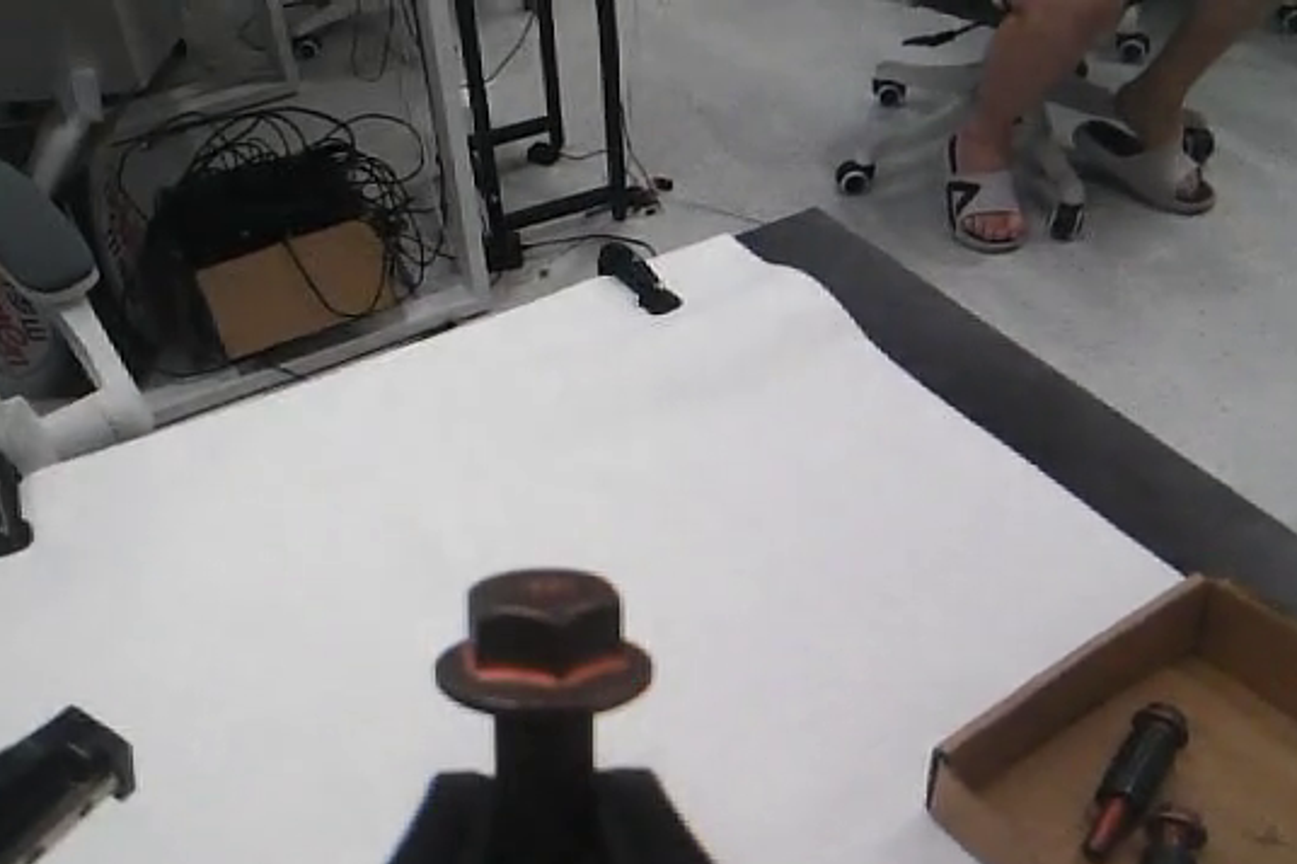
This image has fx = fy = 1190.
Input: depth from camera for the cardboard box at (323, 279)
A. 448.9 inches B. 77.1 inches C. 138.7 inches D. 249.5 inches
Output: B
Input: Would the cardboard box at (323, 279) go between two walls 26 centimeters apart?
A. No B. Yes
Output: B
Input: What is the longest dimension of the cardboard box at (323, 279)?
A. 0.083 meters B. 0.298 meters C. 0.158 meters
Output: B
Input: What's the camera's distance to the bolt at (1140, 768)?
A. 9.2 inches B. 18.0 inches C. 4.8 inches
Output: B
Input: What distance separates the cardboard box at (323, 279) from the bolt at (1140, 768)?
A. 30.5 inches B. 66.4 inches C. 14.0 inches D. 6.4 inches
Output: B
